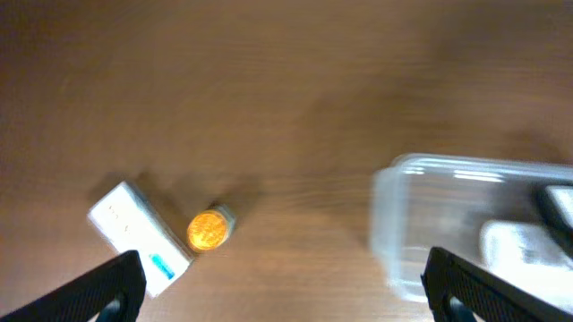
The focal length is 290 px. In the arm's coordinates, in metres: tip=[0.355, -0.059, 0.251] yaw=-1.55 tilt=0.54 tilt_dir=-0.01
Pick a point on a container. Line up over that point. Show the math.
Container: pixel (440, 193)
Spot straight below the gripper: (281, 207)
Gap right in the picture ≈ 0.198 m
Gap up in the picture ≈ 0.019 m
Picture right, in the arm's axes = (cos(yaw), sin(yaw)) = (cos(-1.55), sin(-1.55)) = (0.021, -1.000)
Picture up, in the arm's axes = (-sin(yaw), cos(yaw)) = (1.000, 0.021)
Move = gap right * picture right + gap up * picture up = 0.198 * (0.021, -1.000) + 0.019 * (1.000, 0.021) = (0.023, -0.198) m
Goal = tip + move = (0.355, -0.059) + (0.023, -0.198) = (0.378, -0.257) m
Length of the move = sqrt(0.023^2 + (-0.198)^2) = 0.199 m
Already lined up (within 0.02 m)? 0.199 >= 0.02, so no
